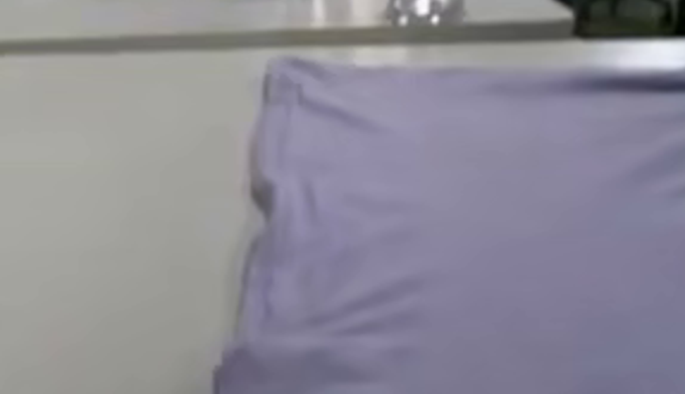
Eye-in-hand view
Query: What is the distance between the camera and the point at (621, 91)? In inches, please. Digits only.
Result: 20.2
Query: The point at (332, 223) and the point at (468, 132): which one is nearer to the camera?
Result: point at (332, 223)
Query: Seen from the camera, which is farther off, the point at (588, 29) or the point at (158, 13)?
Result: point at (588, 29)
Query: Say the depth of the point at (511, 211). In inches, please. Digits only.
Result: 14.7
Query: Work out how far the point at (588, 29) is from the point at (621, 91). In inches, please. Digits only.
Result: 126.2
